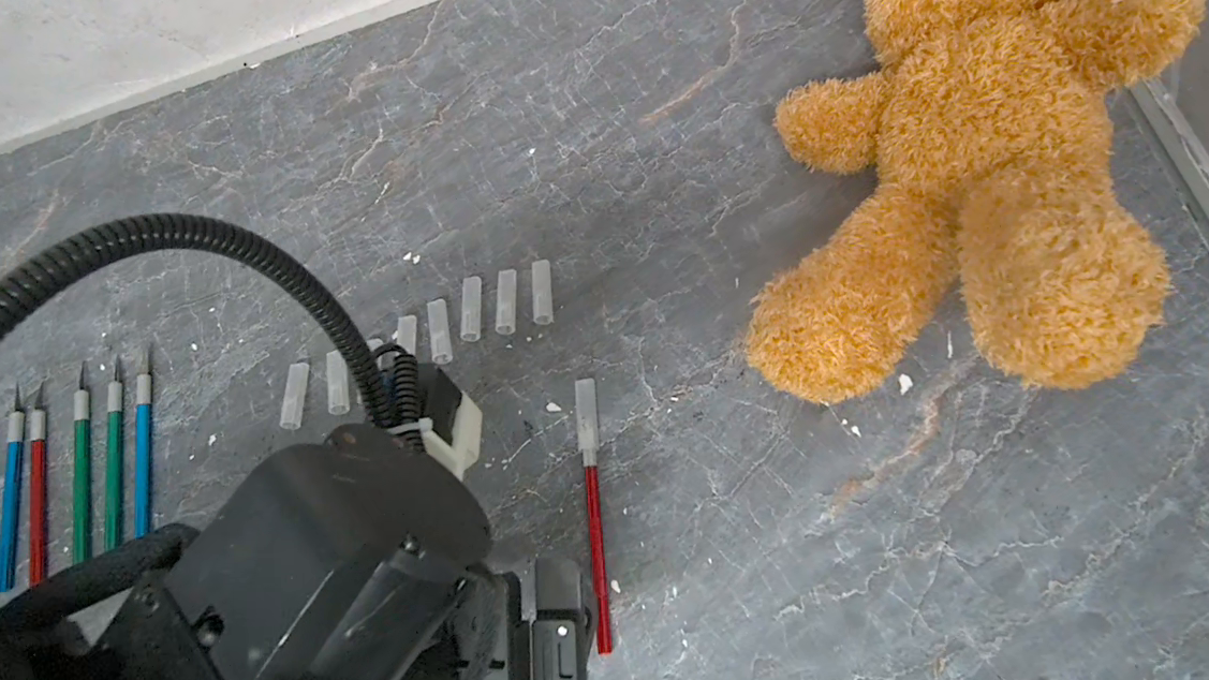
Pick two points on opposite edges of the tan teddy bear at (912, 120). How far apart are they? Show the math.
Physical span ≈ 17.6 cm
Opposite edges: (784, 101), (1109, 151)
Span in the image = √((1109 - 784)² + (151 - 101)²) = 329 px
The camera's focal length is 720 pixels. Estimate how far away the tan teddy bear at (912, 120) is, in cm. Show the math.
Depth = focal length · physical span / span in the image = 720 · 17.6 / 329 = 38.5 cm
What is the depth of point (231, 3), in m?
0.572
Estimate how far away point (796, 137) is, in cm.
44.7
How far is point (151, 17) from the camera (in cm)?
56.3
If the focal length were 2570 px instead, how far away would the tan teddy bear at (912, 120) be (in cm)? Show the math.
Depth = focal length · physical span / span in the image = 2570 · 17.6 / 329 = 137.5 cm
